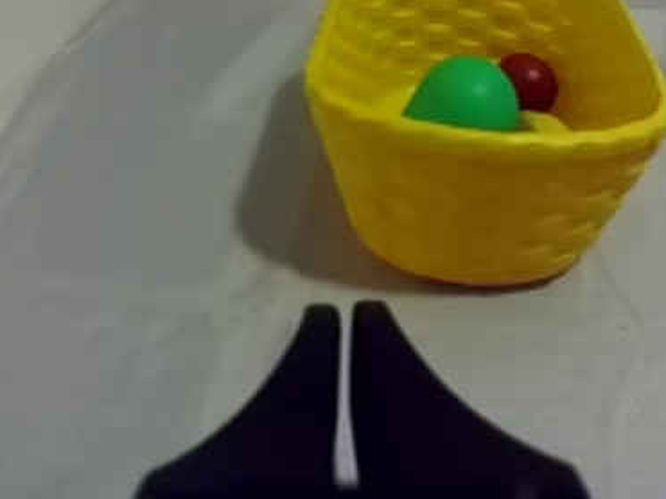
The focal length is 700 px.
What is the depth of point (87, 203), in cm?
46.0
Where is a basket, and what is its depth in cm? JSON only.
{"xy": [489, 183], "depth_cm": 32.8}
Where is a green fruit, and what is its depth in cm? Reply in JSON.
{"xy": [462, 94], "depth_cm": 40.9}
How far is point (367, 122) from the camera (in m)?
0.33
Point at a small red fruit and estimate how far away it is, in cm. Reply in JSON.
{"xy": [528, 78], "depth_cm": 46.5}
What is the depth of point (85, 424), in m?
0.32
